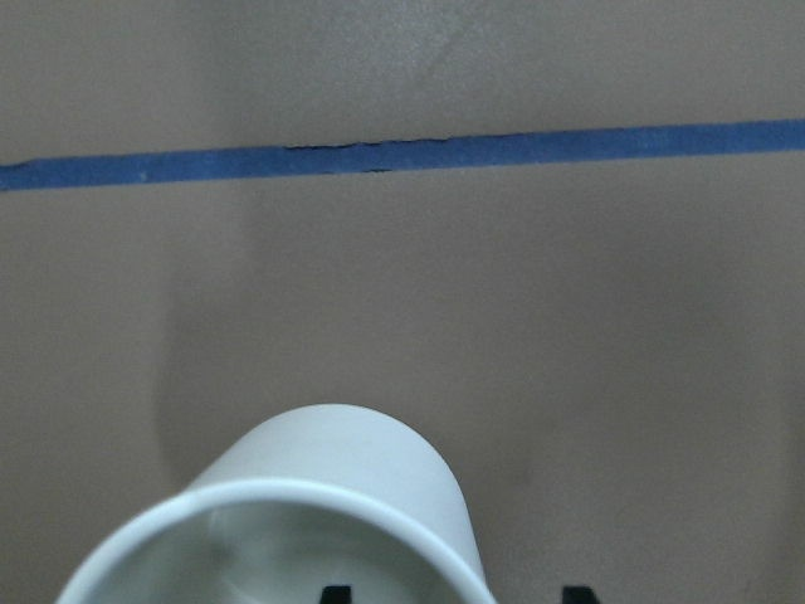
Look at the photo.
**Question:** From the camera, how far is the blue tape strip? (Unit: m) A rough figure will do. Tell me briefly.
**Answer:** From the lens, the blue tape strip is about 0.19 metres away.

